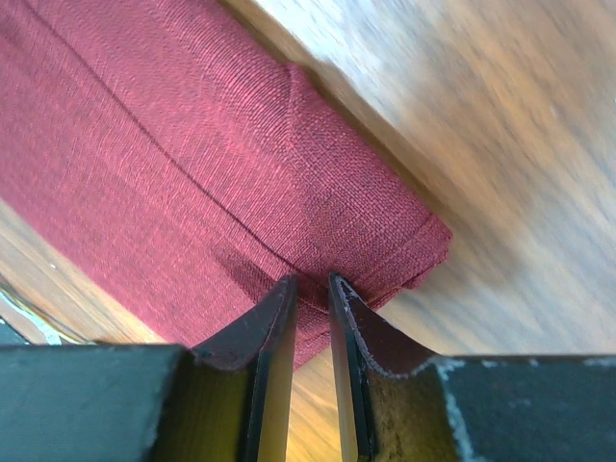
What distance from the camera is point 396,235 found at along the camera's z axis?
4.72 inches

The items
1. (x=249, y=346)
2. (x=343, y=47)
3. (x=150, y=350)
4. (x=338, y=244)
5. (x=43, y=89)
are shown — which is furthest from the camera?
(x=43, y=89)

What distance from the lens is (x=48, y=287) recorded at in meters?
0.28

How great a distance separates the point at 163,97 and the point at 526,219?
0.13 m

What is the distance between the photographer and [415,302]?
14.6 cm

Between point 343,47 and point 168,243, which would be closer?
point 343,47

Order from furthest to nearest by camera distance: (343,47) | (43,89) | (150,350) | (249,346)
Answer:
1. (43,89)
2. (343,47)
3. (249,346)
4. (150,350)

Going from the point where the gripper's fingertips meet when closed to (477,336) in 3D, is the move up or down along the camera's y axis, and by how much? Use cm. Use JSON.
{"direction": "down", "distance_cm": 2.0}

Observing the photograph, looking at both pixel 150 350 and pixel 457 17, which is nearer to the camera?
pixel 150 350

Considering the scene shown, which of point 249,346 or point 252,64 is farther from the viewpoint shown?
point 252,64

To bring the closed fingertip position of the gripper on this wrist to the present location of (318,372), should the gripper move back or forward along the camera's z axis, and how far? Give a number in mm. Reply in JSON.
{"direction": "forward", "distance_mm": 44}

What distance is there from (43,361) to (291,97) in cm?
10.3

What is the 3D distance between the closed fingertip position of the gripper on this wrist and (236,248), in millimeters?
35

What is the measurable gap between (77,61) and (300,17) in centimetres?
9.6

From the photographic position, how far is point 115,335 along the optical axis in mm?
272

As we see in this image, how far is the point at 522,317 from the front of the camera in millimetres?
131

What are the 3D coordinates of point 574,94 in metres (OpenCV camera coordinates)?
(0.065, -0.036, 0.094)

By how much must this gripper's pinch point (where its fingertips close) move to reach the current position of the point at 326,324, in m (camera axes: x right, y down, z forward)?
(0.006, 0.018, 0.005)

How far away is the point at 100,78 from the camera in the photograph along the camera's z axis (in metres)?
0.15

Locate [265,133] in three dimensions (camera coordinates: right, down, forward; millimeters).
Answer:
(-17, -34, 125)

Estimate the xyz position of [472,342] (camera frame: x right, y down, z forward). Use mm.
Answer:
(60, 40, 145)

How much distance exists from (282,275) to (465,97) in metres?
0.09

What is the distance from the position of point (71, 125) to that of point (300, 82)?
0.376ft

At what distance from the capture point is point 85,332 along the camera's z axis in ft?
0.96

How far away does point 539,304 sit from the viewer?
126mm

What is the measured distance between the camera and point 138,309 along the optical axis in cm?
20.9
